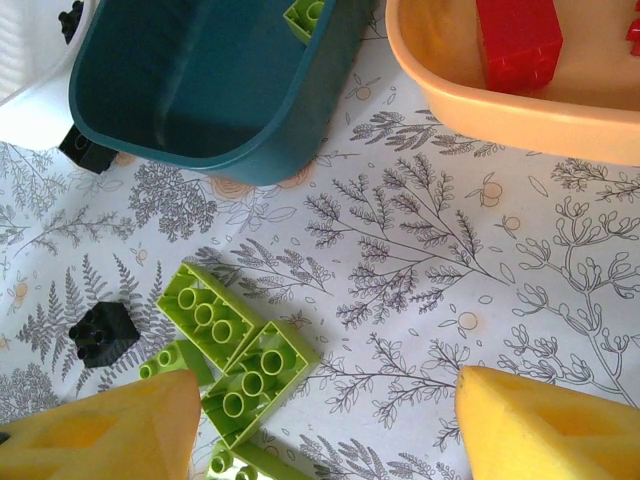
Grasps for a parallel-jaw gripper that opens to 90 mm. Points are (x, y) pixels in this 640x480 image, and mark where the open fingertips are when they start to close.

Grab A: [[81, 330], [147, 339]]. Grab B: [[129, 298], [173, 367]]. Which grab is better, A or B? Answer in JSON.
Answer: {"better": "A", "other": "slips"}

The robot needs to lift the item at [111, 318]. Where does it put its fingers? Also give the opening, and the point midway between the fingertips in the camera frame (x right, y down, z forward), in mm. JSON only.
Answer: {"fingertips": [[92, 297], [134, 371]], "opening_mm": 67, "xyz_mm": [-145, 64, 266]}

